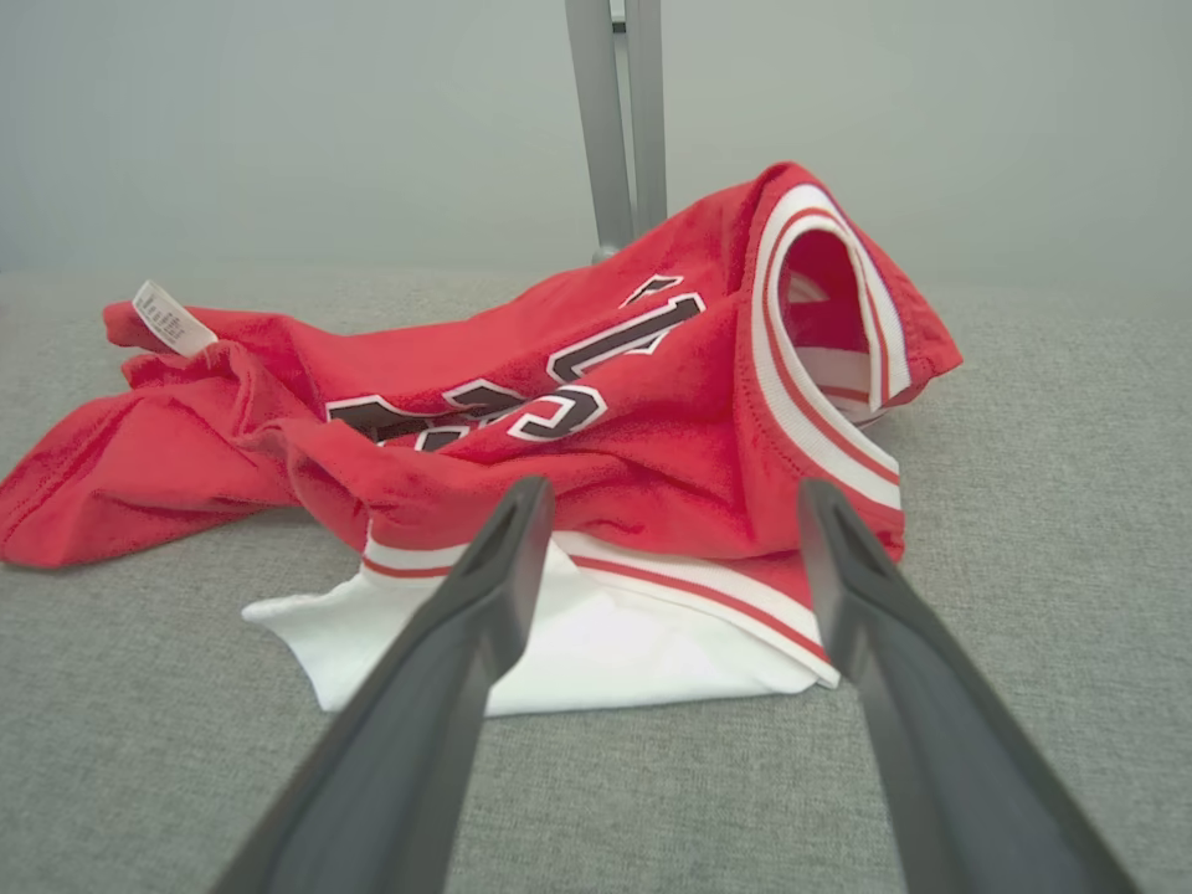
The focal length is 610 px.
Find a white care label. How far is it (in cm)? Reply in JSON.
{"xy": [180, 330], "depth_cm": 25.1}
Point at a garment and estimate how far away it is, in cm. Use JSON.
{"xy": [671, 383], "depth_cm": 19.1}
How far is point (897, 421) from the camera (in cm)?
26.4
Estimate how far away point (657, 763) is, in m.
0.171
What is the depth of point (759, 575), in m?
0.195
